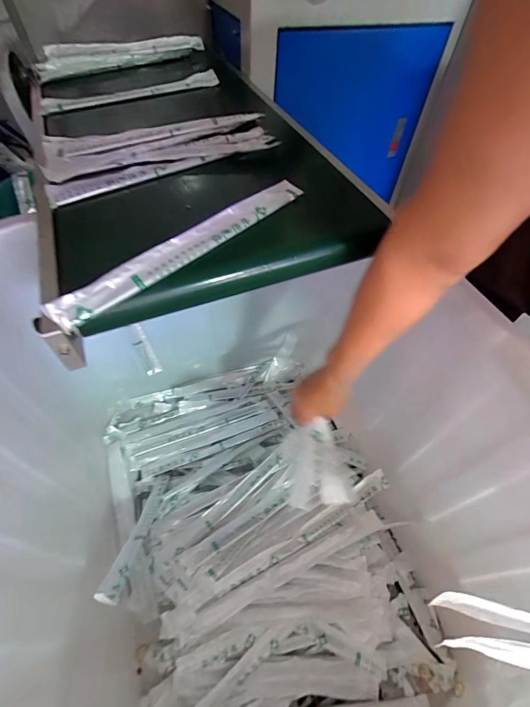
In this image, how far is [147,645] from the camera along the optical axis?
49.7 centimetres

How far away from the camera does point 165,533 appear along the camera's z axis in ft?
1.692

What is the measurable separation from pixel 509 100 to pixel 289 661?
0.638m

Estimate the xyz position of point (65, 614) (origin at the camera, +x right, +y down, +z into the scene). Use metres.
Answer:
(-0.215, 0.281, 0.377)

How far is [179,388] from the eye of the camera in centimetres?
73.9

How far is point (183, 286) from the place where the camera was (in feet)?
1.049

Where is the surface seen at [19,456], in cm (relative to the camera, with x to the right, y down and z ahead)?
(-27.1, 11.4, 38.5)

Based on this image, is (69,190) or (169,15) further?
(169,15)

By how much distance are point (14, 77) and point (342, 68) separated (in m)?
0.626

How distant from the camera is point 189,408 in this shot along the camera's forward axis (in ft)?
2.357

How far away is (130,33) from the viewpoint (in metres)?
0.690

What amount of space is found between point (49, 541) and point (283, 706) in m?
0.384

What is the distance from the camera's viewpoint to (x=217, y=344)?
695mm

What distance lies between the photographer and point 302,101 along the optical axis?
675 millimetres

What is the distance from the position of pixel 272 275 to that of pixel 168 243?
0.102m

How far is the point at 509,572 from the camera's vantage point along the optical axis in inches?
15.86

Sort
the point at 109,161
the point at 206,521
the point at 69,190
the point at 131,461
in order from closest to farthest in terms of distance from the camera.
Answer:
the point at 69,190 → the point at 109,161 → the point at 206,521 → the point at 131,461

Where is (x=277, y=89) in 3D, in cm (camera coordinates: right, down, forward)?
(2.3, -48.1, 63.6)

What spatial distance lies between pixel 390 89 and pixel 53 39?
68.9 cm

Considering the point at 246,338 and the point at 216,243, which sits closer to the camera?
the point at 216,243

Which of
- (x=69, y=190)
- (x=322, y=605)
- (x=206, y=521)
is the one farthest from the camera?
(x=206, y=521)

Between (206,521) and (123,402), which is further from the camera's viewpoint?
(123,402)

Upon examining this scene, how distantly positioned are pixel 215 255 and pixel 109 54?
1.984ft
